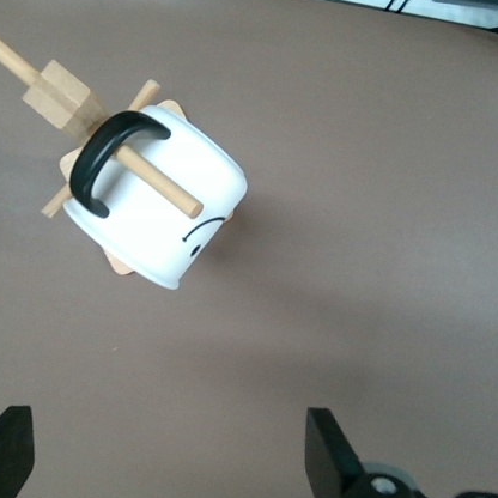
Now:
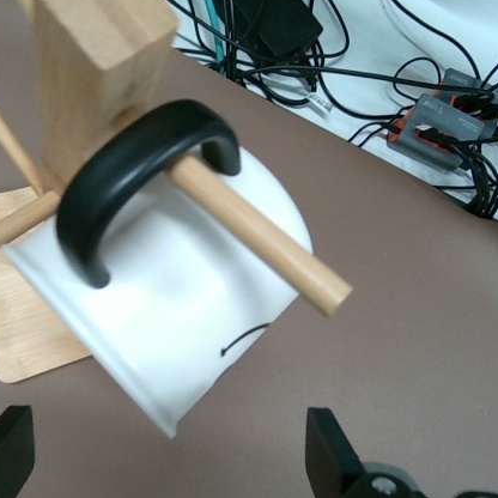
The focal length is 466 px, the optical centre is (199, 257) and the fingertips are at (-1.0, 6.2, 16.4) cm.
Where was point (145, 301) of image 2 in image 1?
[131, 219]
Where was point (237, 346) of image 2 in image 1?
[196, 234]
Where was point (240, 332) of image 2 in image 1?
[193, 226]
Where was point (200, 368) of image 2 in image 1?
[174, 250]
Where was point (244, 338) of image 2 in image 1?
[199, 228]
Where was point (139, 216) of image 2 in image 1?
[120, 172]
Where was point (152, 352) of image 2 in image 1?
[140, 246]
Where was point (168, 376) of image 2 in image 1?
[153, 257]
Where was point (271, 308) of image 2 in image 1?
[215, 208]
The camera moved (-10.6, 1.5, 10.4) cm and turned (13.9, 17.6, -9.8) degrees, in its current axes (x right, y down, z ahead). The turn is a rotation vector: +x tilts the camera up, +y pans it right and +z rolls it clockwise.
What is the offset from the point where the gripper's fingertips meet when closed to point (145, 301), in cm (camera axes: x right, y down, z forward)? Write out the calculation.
In image 1: (131, 219)
Lens distortion: small
Without the rotation = (131, 219) rotated by (-13.9, -17.6, 9.8) degrees = (-30, 309)
Parallax in x = -30 − 145 = -175 px
Pixels from centre = -30 − 199 = -229 px
Depth = (focal length × move right − pixels from centre × move ahead) / parallax = (466 × (-10.6) − (-229) × 10.4) / (-175) = (-4939.6 − (-2381.6)) / (-175) = -2558 / (-175) = 14.6 cm
Right of the camera = (x − centre x) × depth / focal length = (145 − 199) × 14.6 / 466 = -1.7 cm
Down from the camera = (y − centre y) × depth / focal length = (301 − 257) × 14.6 / 466 = 1.4 cm
From the fingertips = (right, down, depth) − fingertips = (-1.7, 1.4, 14.6) − (-1.0, 6.2, 16.4) = (-0.7, -4.8, -1.8) cm
Would closing now pinch that exact spot? no
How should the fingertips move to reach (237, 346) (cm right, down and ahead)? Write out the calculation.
In image 1: (196, 234)
Lens distortion: small
Without the rotation = (196, 234) rotated by (-13.9, -17.6, 9.8) degrees = (41, 337)
Parallax in x = 41 − 237 = -196 px
Pixels from centre = 41 − 199 = -158 px
Depth = (focal length × move right − pixels from centre × move ahead) / parallax = (466 × (-10.6) − (-158) × 10.4) / (-196) = (-4939.6 − (-1643.2)) / (-196) = -3296.4 / (-196) = 16.8 cm
Right of the camera = (x − centre x) × depth / focal length = (237 − 199) × 16.8 / 466 = 1.4 cm
Down from the camera = (y − centre y) × depth / focal length = (346 − 257) × 16.8 / 466 = 3.2 cm
From the fingertips = (right, down, depth) − fingertips = (1.4, 3.2, 16.8) − (-1.0, 6.2, 16.4) = (2.4, -3.0, 0.4) cm
Would closing now pinch that exact spot? no
